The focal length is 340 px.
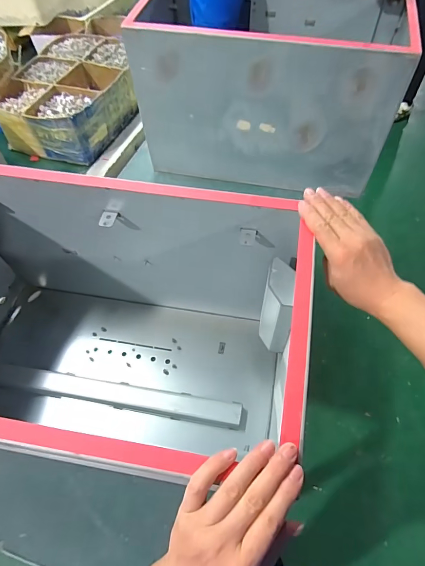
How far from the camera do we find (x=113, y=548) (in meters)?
0.467

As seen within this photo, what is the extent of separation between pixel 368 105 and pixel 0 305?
79.2 cm

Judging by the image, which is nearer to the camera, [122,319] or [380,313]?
[380,313]

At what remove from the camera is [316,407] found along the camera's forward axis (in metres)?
1.237

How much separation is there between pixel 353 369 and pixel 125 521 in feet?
3.421

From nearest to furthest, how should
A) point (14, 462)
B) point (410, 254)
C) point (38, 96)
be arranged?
point (14, 462) → point (38, 96) → point (410, 254)

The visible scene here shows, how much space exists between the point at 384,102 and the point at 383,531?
1.250 meters

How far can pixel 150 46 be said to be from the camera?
684 millimetres

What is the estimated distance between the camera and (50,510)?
0.502 m

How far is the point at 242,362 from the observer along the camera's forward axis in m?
0.615

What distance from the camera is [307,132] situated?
0.745 metres

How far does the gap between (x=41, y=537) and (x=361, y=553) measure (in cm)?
103.1

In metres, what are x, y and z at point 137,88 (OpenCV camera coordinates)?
(-0.154, -0.401, 0.756)

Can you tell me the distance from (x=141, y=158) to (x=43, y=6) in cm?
59.9

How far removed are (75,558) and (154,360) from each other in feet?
1.012

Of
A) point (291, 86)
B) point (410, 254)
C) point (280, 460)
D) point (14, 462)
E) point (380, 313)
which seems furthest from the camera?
point (410, 254)

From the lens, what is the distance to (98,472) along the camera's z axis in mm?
525

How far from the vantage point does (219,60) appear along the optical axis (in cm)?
67.3

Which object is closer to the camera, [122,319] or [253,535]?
[253,535]

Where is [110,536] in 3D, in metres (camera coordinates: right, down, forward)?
(-0.148, 0.370, 0.477)

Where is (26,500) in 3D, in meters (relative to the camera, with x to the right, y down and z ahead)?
(-0.284, 0.332, 0.508)

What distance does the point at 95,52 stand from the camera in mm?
1019

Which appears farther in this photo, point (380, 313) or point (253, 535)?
point (380, 313)
